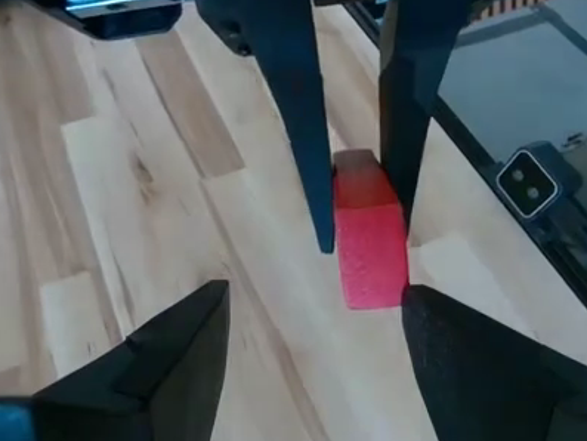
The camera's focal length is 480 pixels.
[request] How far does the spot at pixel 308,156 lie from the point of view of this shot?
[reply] 5.4 inches
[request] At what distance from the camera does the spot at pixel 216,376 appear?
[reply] 3.5 inches
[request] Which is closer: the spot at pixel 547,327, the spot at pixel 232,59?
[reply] The spot at pixel 547,327
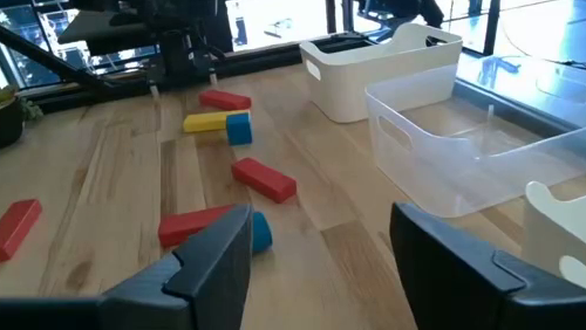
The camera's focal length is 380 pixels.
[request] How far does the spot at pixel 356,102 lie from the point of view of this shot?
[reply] 19.0 inches
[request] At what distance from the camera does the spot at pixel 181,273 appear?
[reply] 2.6 inches
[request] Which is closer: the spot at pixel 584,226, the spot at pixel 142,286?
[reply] The spot at pixel 142,286
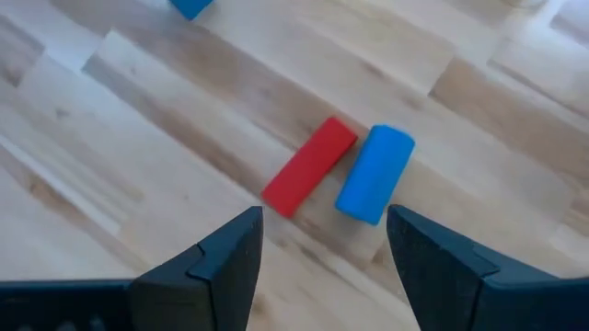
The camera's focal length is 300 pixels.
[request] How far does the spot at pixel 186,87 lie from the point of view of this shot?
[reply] 9.4 inches
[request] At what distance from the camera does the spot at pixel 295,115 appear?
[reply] 8.9 inches
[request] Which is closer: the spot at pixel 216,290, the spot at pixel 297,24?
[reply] The spot at pixel 216,290
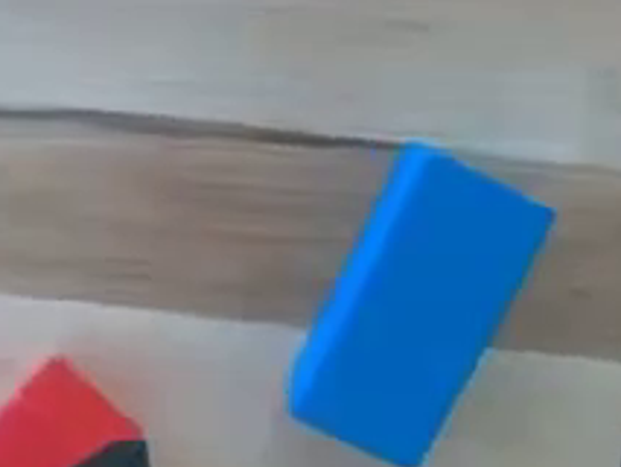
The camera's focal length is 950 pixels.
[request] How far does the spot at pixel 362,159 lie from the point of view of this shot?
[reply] 8.5 inches
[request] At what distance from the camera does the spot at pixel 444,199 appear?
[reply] 7.3 inches
